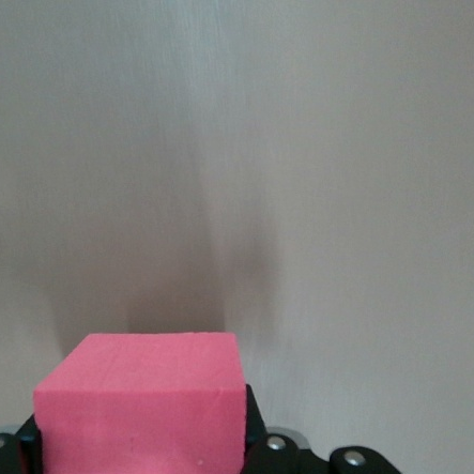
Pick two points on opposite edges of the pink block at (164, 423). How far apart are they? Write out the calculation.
Physical size ≈ 5.9 cm
Edges: (37, 423), (244, 423)
Size in the image = 244 - 37 = 207 px
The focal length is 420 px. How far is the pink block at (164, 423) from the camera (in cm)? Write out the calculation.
Distance = focal length · physical size / size in the image = 420 · 5.9 / 207 = 12.0 cm
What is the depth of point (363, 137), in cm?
17.7
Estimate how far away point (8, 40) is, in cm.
17.8
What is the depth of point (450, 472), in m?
0.189
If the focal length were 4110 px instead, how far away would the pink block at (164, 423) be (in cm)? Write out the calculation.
Distance = focal length · physical size / size in the image = 4110 · 5.9 / 207 = 117.1 cm
